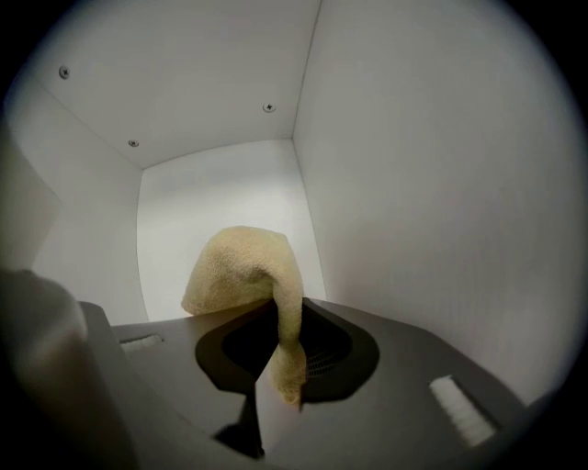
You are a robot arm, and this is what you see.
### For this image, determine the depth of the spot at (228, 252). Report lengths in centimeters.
8.5 centimeters or so.

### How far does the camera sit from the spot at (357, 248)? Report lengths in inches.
It's 3.4 inches away.

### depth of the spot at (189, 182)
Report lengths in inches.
The depth is 6.2 inches.

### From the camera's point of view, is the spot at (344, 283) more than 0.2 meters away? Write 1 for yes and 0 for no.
0

